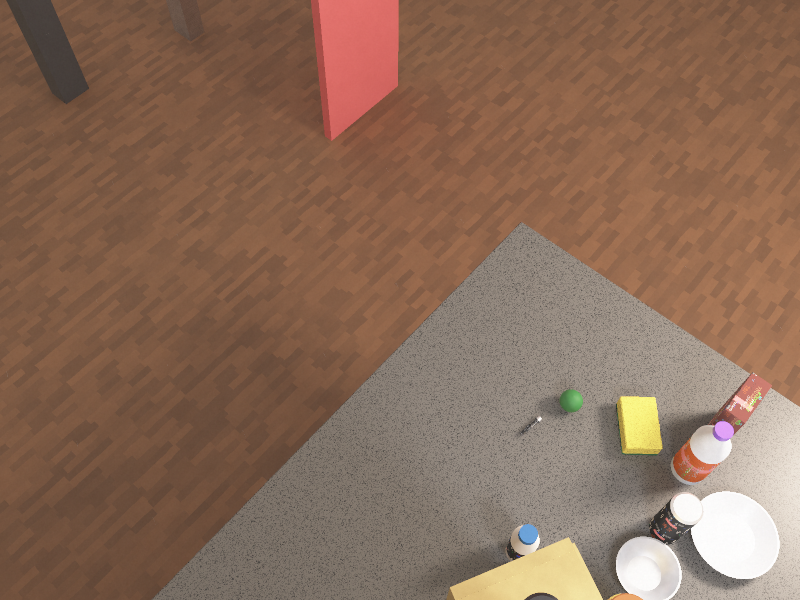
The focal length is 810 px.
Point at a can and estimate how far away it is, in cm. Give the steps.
Location: (676, 518)
Edge pixels: (664, 506), (688, 530)
Apparent size = √((688 − 664)² + (530 − 506)²) = 34 px
Actual size ≈ 5.1 cm
Distance = focal length × actual size ÷ apparent size = 810 × 5.1 ÷ 34 = 121.5 cm
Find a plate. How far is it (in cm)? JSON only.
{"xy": [736, 535], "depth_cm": 140.2}
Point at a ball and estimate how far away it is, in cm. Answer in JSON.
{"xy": [571, 400], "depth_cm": 148.8}
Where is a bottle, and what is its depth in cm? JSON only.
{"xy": [522, 542], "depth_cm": 129.1}
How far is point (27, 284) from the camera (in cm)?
241.4
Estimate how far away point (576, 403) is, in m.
1.488
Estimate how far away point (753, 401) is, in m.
1.351
